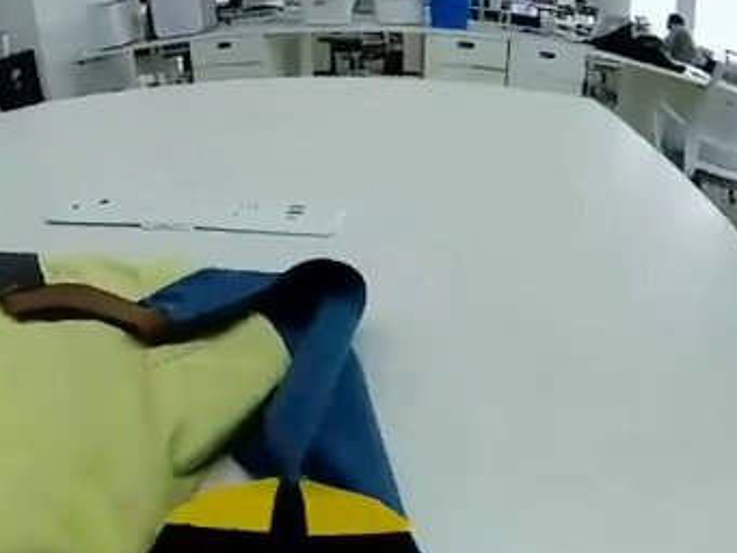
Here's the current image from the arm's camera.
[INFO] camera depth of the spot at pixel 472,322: 11 inches
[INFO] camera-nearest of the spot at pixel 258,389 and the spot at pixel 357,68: The spot at pixel 258,389
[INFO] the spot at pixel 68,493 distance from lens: 6 inches
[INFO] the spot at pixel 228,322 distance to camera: 10 inches
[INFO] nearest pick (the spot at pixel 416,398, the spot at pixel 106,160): The spot at pixel 416,398
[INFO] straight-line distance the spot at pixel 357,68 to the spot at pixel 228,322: 176 inches
